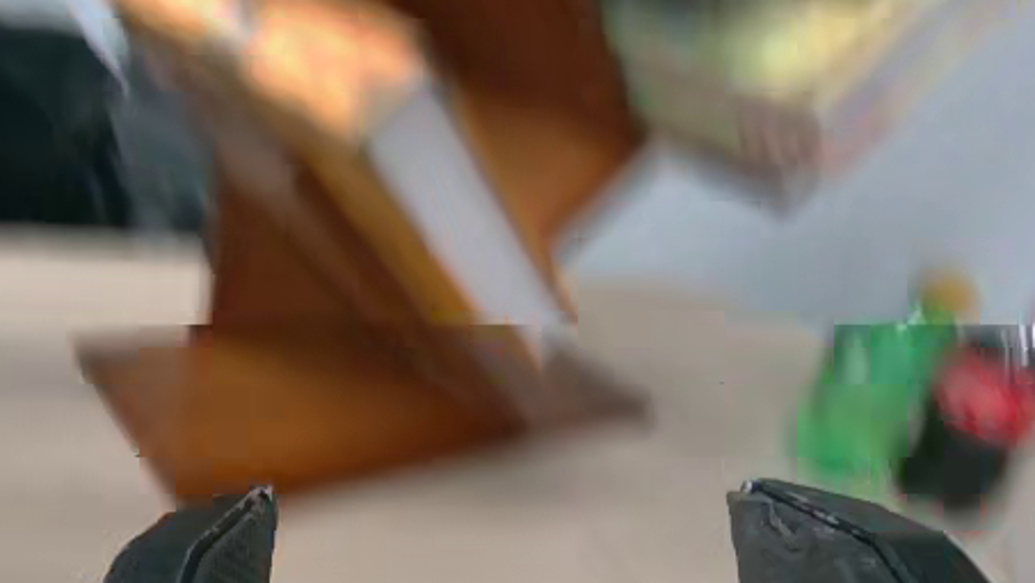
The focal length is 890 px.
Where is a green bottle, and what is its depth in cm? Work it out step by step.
Location: (855, 421)
Edges: (830, 347), (925, 392)
Size in the image = √((925 − 830)² + (392 − 347)²) = 105 px
True size ≈ 5.4 cm
Distance from the camera = focal length × true size / size in the image = 890 × 5.4 / 105 = 45.8 cm
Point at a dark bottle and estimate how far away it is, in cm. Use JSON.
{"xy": [1008, 373], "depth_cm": 45.2}
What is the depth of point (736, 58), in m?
0.330
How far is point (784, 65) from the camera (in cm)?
31.7
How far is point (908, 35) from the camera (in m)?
0.319
